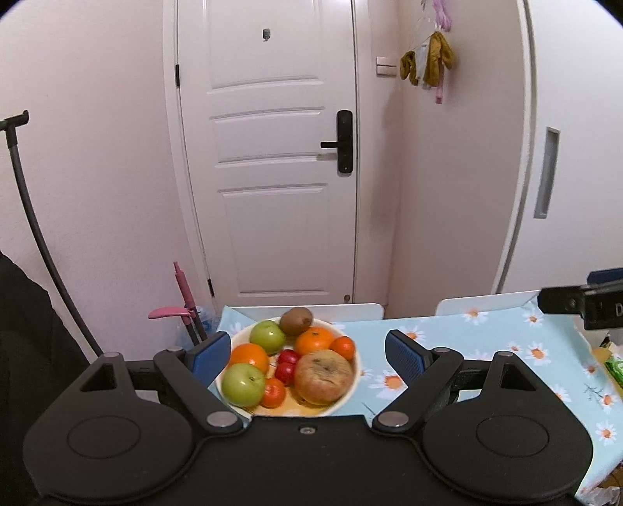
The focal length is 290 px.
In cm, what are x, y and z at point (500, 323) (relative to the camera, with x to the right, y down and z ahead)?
(36.9, 10.4, 46.0)

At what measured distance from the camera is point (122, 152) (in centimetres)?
77.5

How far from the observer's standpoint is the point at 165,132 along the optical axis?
1059 mm

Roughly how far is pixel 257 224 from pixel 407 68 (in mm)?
937

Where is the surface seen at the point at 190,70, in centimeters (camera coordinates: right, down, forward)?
(-50.5, -86.1, 96.8)

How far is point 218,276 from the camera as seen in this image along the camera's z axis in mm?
1482

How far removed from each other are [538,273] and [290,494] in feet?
2.477

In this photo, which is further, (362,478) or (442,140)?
(442,140)

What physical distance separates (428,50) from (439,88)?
0.375 feet

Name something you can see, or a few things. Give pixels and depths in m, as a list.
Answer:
- brown kiwi [297,320]: 0.406 m
- white bowl [352,390]: 0.339 m
- large blotchy brownish fruit [323,376]: 0.324 m
- white door [273,176]: 1.225 m

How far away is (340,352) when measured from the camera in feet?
1.238

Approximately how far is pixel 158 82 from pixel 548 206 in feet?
4.607

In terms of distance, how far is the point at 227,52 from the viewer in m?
0.940

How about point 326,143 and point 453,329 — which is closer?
point 453,329

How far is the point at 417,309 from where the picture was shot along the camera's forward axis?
3.591ft

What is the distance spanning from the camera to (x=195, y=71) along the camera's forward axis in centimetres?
97.2

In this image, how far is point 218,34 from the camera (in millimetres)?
889

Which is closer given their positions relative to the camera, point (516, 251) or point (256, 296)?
point (516, 251)
